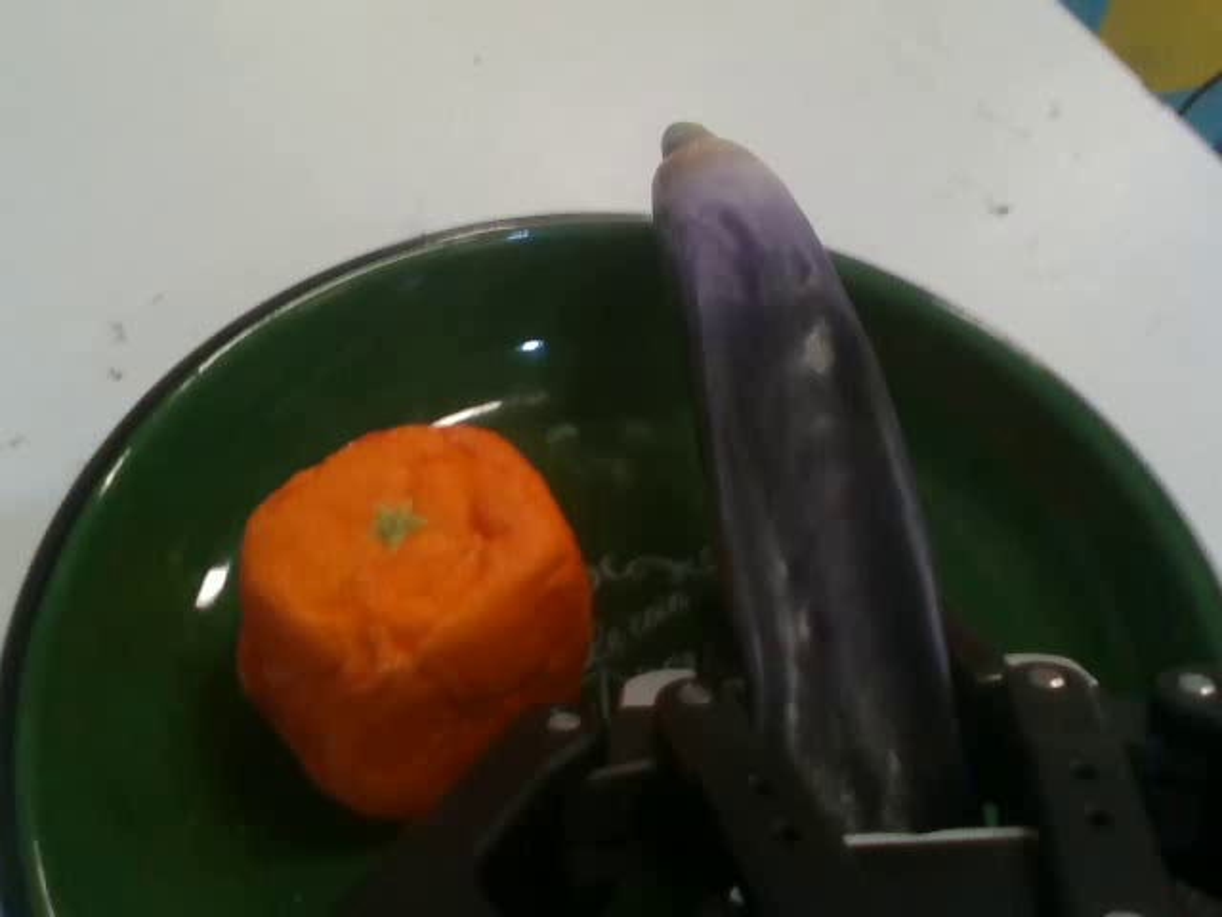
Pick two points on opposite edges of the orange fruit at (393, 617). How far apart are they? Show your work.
Physical span: about 6.4 cm
Endpoints: (264, 716), (553, 497)
Span in the image = sqrt((553 - 264)^2 + (716 - 497)^2) = 363 px
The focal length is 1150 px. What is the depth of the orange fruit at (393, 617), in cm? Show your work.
Depth = focal length * physical span / span in the image = 1150 * 6.4 / 363 = 20.3 cm
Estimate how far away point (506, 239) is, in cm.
26.8
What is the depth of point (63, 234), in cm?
30.0
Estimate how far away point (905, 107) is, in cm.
37.3
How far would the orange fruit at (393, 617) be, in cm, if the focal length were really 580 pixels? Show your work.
Depth = focal length * physical span / span in the image = 580 * 6.4 / 363 = 10.2 cm
